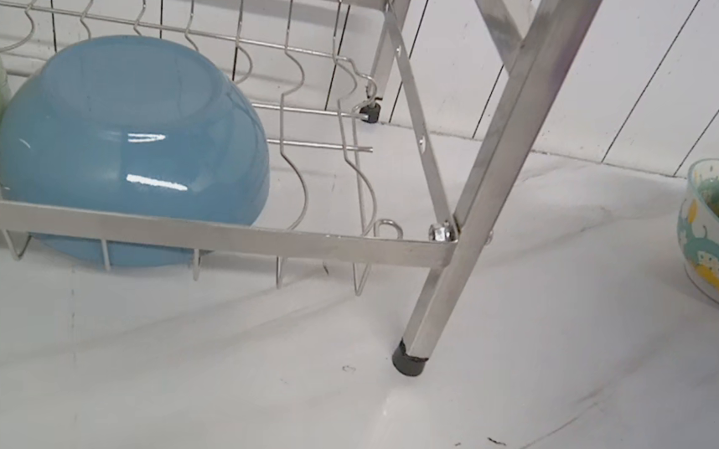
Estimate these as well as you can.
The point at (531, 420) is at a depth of 0.266 meters.
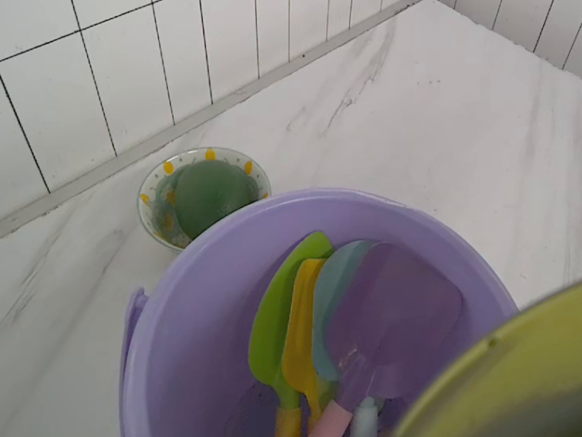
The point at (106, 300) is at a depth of 0.492 meters.
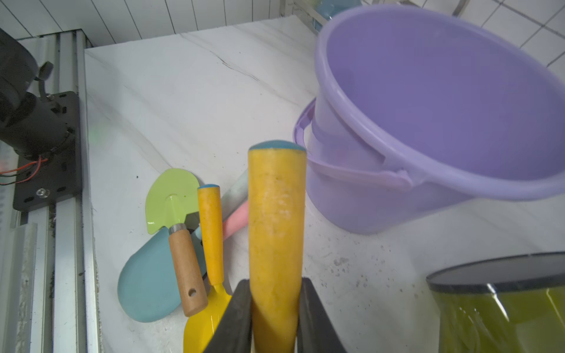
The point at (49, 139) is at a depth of 0.272 meters.
